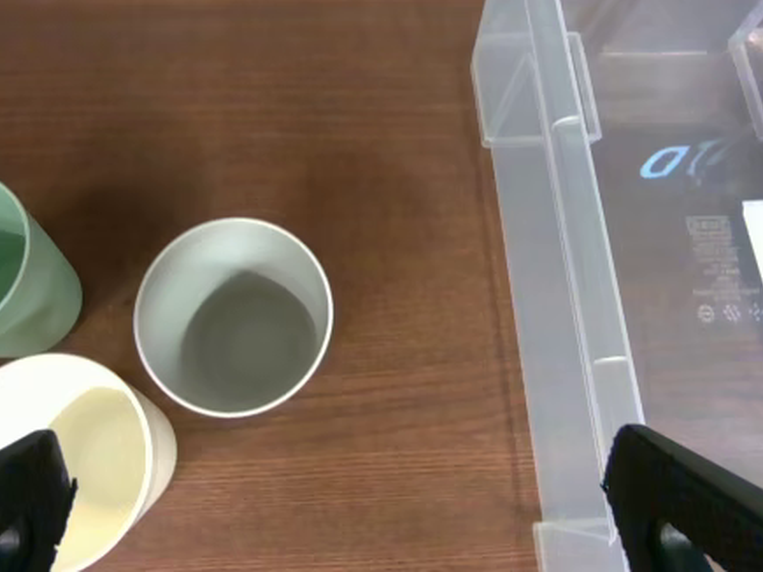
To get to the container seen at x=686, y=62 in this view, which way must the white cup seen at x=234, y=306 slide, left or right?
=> right
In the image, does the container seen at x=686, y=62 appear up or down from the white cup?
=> up
